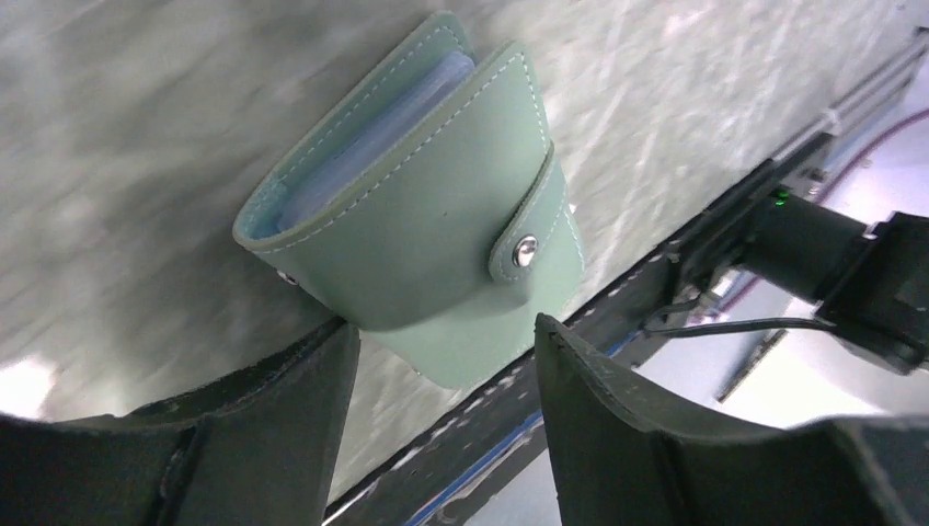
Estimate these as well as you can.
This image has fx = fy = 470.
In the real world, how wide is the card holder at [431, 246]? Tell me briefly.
I'd estimate 3 inches.
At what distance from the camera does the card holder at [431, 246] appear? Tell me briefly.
5 inches.
